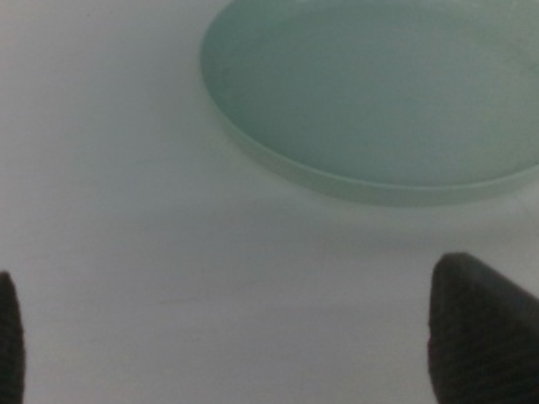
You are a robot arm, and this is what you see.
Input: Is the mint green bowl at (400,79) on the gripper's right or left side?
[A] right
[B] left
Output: [A] right
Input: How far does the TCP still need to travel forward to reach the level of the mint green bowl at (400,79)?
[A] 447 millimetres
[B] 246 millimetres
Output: [B] 246 millimetres
